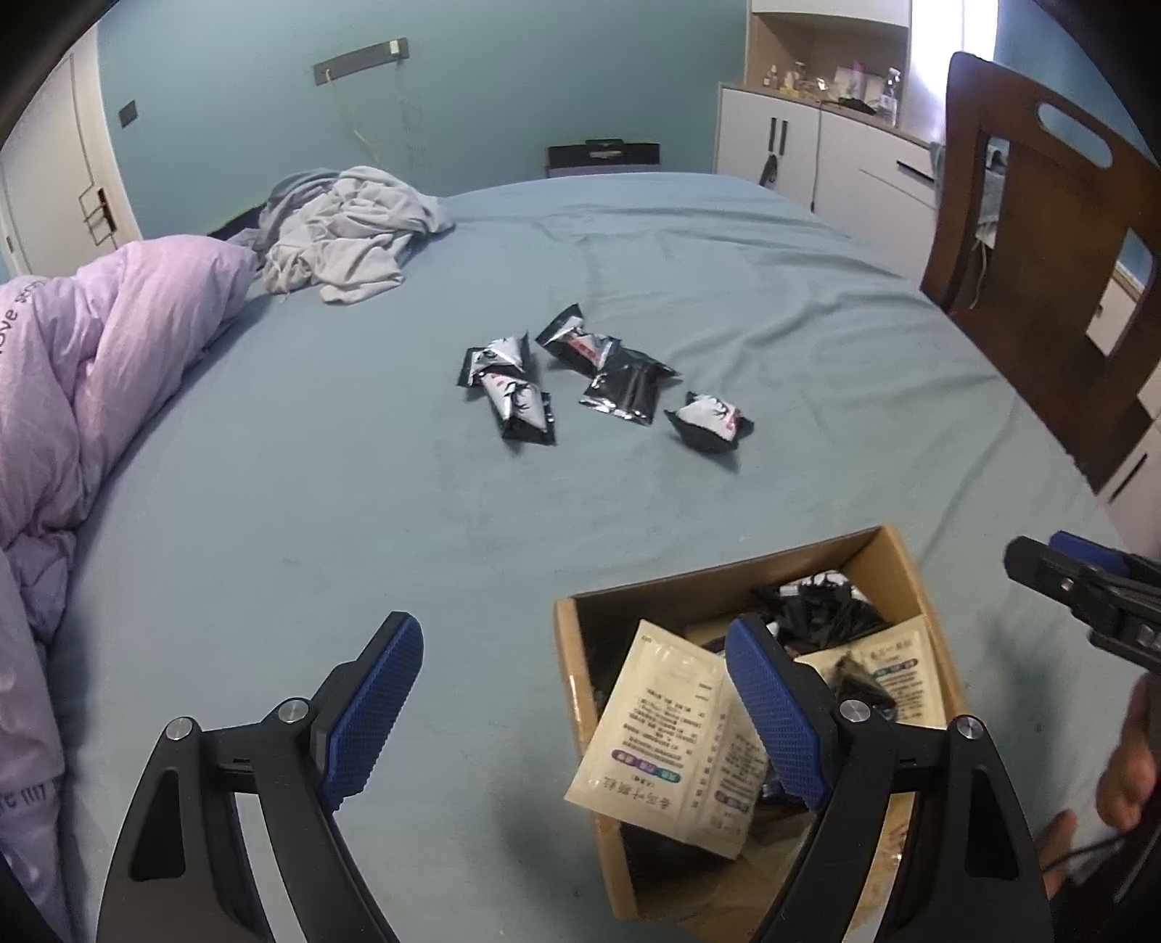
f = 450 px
* **the black snack packet at pixel (707,423) camera distance:** 28.6cm
* **the black snack packet at pixel (707,423) span across:** 4.6cm
* **further back: the cardboard box or the blue-grey bedsheet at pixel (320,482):** The blue-grey bedsheet
